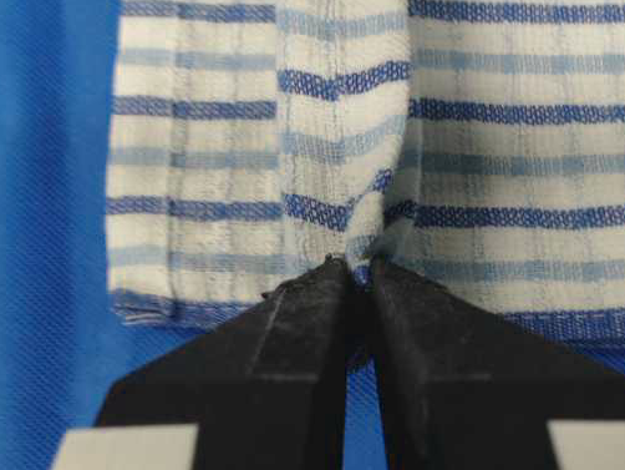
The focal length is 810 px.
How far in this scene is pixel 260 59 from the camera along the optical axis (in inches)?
8.33

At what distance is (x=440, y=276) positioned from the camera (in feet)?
0.653

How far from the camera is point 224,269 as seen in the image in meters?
0.202

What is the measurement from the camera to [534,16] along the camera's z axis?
8.27 inches

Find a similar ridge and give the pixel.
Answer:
(344, 85)

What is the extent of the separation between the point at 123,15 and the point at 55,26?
0.020m

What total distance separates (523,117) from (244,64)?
73 millimetres

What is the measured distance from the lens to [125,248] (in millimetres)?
204

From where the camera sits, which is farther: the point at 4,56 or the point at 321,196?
the point at 4,56

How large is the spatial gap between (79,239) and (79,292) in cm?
1.4

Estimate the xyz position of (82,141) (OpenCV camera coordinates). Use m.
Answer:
(-0.060, -0.025, 0.215)

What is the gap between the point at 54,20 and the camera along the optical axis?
222mm

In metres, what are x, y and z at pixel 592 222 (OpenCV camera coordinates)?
(0.070, -0.003, 0.200)

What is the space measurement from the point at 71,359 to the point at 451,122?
0.112 metres

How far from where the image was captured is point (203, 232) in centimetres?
20.4

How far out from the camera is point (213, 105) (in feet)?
0.689
